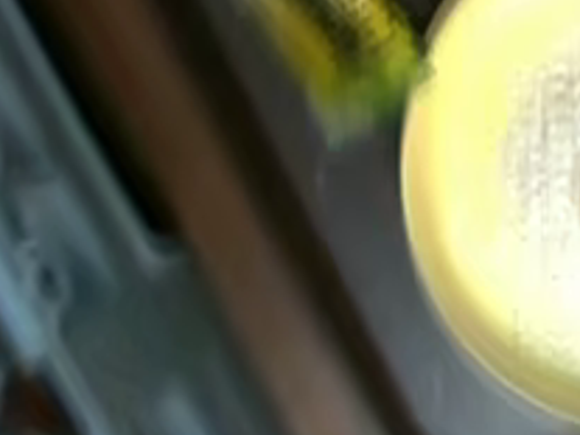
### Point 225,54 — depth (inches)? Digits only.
12.8

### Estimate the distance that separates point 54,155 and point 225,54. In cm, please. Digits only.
6.7

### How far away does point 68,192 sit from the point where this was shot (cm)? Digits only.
29.2

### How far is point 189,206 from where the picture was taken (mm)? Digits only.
336

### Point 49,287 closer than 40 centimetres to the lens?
Yep.

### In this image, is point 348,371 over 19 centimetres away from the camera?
Yep.

